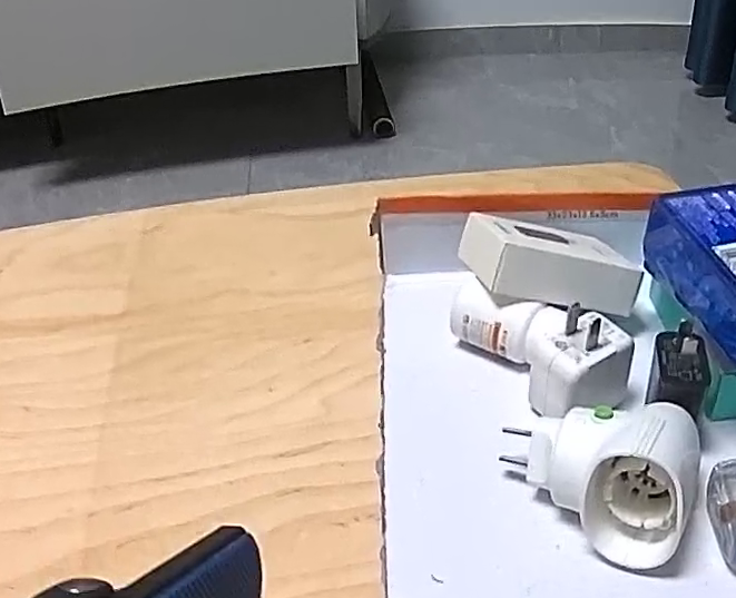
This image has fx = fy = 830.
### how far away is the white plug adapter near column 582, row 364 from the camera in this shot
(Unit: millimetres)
Depth: 299 millimetres.

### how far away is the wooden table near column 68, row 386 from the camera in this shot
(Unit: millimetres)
Depth: 366 millimetres.

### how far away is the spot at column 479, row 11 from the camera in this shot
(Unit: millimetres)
Depth: 1608 millimetres.

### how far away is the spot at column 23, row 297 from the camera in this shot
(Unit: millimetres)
Depth: 428 millimetres.

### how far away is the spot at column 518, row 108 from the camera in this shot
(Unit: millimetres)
Depth: 1458 millimetres.

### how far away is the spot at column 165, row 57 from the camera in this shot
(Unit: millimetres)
Depth: 1153 millimetres.

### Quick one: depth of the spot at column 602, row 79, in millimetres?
Looks like 1557 millimetres.

